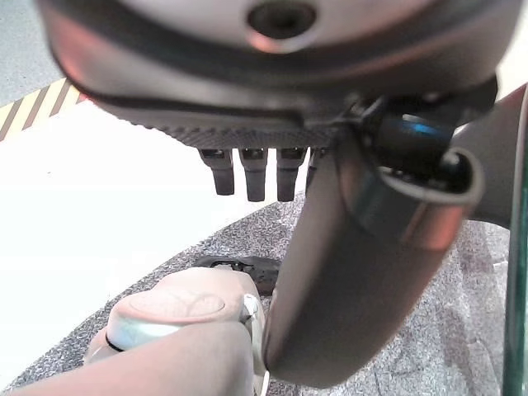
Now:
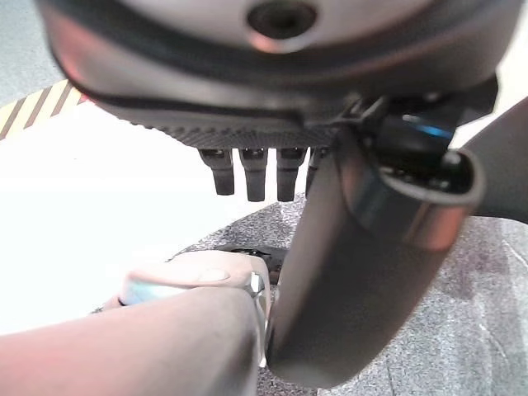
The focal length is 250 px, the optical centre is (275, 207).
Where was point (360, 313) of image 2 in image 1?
on the gripper
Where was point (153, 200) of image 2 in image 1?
[130, 212]
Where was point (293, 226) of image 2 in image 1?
[276, 234]
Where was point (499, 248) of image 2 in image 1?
[483, 247]
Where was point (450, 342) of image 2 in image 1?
[437, 344]
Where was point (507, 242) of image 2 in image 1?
[491, 240]
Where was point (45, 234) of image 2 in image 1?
[19, 253]
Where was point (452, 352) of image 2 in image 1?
[438, 354]
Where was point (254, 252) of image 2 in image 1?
[236, 265]
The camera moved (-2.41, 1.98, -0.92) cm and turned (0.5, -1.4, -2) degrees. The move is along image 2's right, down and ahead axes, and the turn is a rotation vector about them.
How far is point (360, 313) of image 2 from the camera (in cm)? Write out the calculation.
Match in image 1: it moves with the camera, so can't triangulate
Depth by eye ≈ 6.7 cm
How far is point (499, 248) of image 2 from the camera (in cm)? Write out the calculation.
Match in image 1: (483, 247)
Lens distortion: small
With the camera's turn undone = (483, 247) rotated by (-0.5, 1.4, 2) degrees = (492, 258)
Shift in y = 258 - 248 = 10 px
Pixels from centre = 258 - 207 = 51 px
Depth = (focal length · move down - pixels from centre · move ahead) / shift = (250 · 1.98 - 51 · (-0.92)) / 10 = (495 - (-46.92)) / 10 = 541.92 / 10 = 54.2 cm
